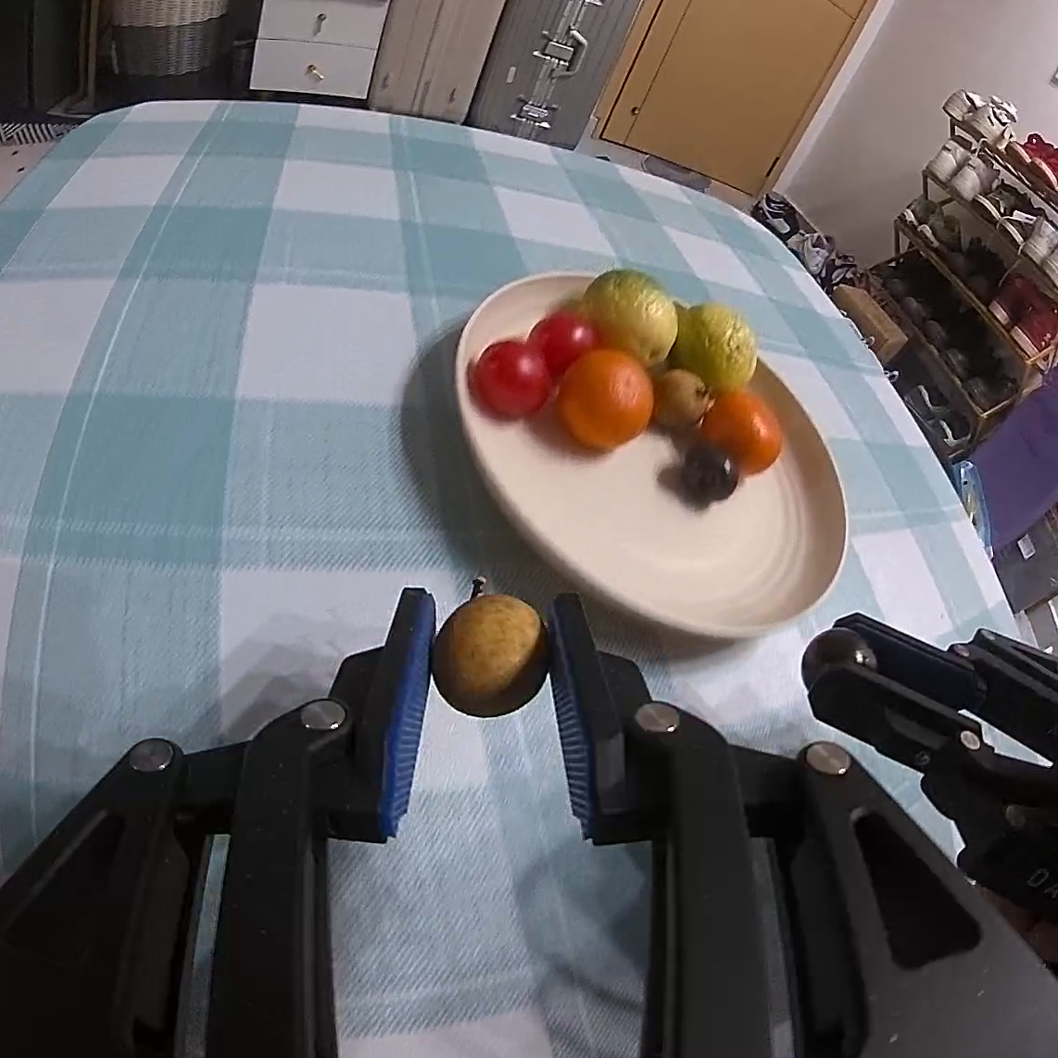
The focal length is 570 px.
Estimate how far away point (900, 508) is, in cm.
30.6
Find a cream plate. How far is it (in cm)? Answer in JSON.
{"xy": [747, 584], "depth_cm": 22.1}
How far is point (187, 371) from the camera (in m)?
0.206
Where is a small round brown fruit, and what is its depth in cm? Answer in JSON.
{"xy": [491, 657], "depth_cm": 10.6}
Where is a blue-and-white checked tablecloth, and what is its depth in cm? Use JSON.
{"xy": [135, 398], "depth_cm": 19.0}
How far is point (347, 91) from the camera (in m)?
1.319
